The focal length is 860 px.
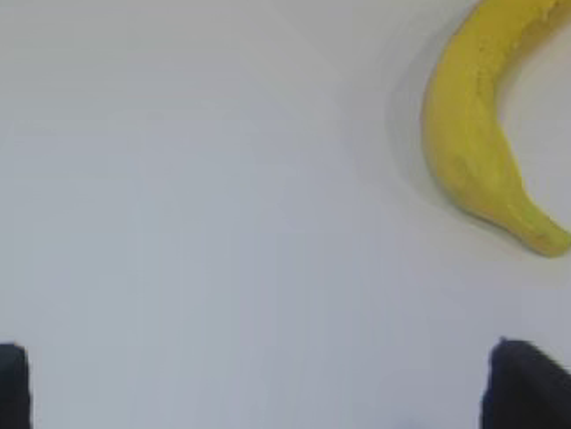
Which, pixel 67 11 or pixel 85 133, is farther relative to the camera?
pixel 67 11

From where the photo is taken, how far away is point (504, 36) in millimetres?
443

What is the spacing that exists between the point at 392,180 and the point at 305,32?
0.374 feet

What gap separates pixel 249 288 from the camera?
39.9 cm

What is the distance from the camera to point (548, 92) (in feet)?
1.541

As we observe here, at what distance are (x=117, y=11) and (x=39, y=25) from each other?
4.6 cm

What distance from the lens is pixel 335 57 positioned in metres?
0.484

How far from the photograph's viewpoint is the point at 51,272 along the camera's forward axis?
0.403 meters

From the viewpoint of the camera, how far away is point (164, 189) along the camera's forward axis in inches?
16.98

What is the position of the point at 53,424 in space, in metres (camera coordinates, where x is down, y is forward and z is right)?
(0.087, 0.361, -0.096)

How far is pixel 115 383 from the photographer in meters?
0.372

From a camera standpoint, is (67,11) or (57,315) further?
(67,11)

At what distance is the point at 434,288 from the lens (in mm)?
401

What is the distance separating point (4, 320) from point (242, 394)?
11.4 centimetres

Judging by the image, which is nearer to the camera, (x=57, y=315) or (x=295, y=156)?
(x=57, y=315)

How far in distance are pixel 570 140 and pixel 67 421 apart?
28.0cm

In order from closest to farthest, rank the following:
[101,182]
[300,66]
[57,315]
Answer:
[57,315] → [101,182] → [300,66]

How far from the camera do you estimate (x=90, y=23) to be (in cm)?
49.9

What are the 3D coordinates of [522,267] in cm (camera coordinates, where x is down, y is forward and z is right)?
(2.4, 40.8, 10.9)

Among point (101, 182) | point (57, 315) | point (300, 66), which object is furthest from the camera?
point (300, 66)

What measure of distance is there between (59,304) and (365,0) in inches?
10.00

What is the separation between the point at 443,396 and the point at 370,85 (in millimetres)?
179

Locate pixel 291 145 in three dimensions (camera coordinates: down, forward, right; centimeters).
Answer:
(-3.6, 44.8, 0.3)
